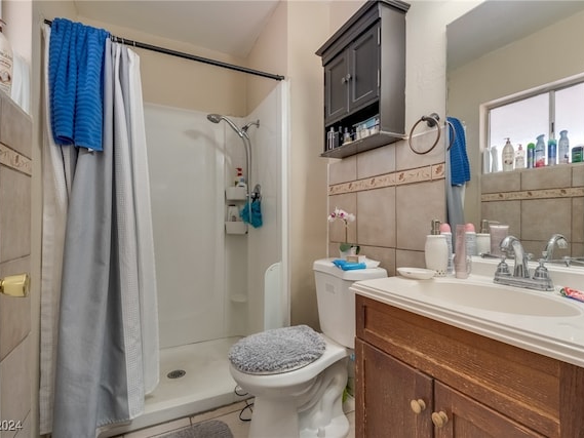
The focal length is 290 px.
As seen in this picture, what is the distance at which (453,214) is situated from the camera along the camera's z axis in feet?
3.78

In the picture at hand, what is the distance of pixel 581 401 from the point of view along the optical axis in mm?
485

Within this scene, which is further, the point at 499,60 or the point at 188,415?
the point at 188,415

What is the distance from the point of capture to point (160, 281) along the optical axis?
2.19 metres

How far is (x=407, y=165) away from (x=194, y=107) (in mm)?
1814

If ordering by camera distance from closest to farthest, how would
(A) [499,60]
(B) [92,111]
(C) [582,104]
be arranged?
(C) [582,104], (A) [499,60], (B) [92,111]

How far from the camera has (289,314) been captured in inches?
68.3

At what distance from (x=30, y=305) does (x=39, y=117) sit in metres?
0.76

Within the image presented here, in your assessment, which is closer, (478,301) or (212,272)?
(478,301)

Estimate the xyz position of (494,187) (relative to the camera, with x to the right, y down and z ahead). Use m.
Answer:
(0.75, -0.12, 1.07)

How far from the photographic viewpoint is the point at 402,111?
1.33 metres

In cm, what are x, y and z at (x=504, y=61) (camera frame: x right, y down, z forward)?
(76, -56, 103)

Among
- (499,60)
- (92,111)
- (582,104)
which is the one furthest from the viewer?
(92,111)

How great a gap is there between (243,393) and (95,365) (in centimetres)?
76

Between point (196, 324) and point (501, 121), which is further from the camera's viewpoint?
point (196, 324)

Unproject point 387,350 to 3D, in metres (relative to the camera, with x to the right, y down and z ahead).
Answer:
(0.29, 0.40, 0.88)

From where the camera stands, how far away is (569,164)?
876 millimetres

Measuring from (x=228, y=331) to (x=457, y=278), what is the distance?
74.4 inches

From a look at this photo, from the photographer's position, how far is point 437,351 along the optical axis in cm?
72

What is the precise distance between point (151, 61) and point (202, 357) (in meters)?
2.24

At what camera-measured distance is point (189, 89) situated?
92.3 inches

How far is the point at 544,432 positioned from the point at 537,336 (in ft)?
0.57

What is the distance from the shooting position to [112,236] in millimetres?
1378
